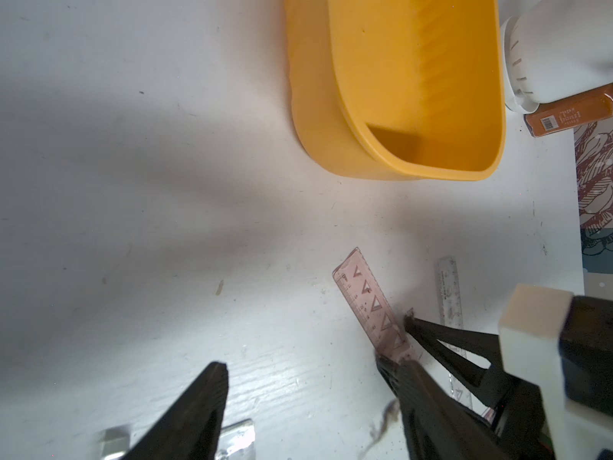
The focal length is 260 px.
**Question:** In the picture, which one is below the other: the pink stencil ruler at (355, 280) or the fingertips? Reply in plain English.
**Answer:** In the picture, the fingertips are below the pink stencil ruler at (355, 280).

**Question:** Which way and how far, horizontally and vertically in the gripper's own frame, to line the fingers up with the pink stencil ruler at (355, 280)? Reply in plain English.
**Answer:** The sideways and vertical offset from the gripper's axis to the pink stencil ruler at (355, 280) is 31 mm to the right and 36 mm down.

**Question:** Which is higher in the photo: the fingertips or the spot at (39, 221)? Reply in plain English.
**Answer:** The spot at (39, 221) is higher in the photo.

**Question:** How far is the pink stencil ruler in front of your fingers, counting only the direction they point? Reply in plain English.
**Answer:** The forward distance from the fingertips along the approach axis to the pink stencil ruler is 95 mm.

